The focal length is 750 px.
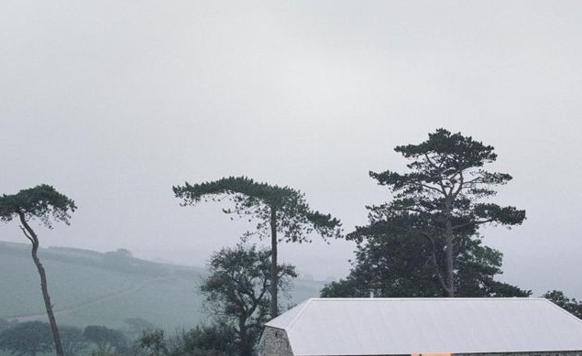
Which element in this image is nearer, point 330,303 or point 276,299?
point 330,303

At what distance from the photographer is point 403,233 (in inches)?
1658

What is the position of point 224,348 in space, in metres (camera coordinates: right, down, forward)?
(-3.28, 8.57, 37.91)

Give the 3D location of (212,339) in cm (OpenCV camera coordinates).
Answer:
(-382, 805, 3747)

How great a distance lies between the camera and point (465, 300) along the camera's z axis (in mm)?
31424

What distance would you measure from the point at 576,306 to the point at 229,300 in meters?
18.4

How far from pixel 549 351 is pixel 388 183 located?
1729 cm

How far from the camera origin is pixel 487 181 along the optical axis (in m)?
42.5

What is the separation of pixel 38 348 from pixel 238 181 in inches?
1904

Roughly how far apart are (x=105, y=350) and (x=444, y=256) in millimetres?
19632

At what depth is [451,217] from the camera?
4279 centimetres

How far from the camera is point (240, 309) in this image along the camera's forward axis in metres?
40.9

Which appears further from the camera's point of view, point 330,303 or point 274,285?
point 274,285

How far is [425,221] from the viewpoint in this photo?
4325 cm

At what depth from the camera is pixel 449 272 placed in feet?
133

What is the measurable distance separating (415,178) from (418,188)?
691 mm

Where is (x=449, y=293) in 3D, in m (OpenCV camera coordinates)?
(8.70, 6.35, 40.18)

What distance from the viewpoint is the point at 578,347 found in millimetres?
28720

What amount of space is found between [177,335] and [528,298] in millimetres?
18797

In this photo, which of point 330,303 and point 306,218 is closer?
point 330,303

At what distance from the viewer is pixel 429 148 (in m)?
42.4
